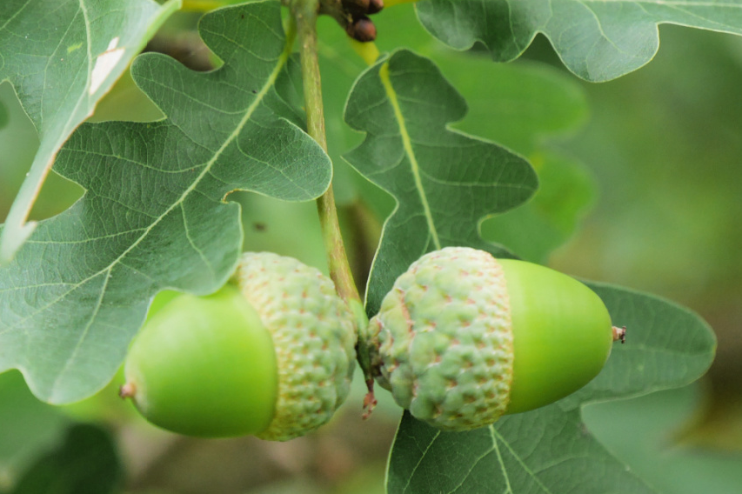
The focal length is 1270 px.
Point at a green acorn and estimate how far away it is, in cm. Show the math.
Pixel: (485, 338)
Edges: (371, 343), (622, 330)
Span in pixels = √((622 - 371)² + (343 - 330)²) = 251 px
Real span ≈ 2.7 cm
Depth = focal length × real span / span in pixels = 1270 × 2.7 / 251 = 13.7 cm
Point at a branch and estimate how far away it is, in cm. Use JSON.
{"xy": [326, 203], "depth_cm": 14.2}
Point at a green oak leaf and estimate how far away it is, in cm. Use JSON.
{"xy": [138, 217], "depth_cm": 13.8}
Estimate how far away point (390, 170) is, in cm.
15.6
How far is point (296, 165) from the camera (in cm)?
14.1
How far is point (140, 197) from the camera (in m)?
0.139
